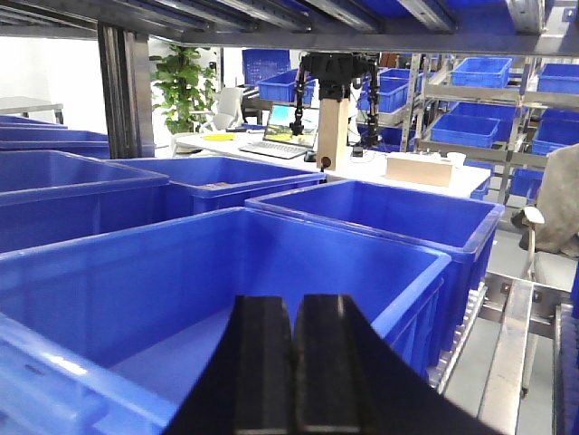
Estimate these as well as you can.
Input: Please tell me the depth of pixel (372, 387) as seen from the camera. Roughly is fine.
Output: I'd say 8 centimetres.
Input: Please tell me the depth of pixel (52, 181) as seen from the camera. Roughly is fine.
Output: I'd say 100 centimetres.
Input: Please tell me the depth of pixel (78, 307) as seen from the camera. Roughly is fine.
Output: I'd say 46 centimetres.
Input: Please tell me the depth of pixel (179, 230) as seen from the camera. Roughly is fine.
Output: I'd say 57 centimetres.
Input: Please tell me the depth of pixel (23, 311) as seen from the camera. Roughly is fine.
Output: I'd say 40 centimetres.
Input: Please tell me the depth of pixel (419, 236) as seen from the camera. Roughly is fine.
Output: I'd say 94 centimetres.
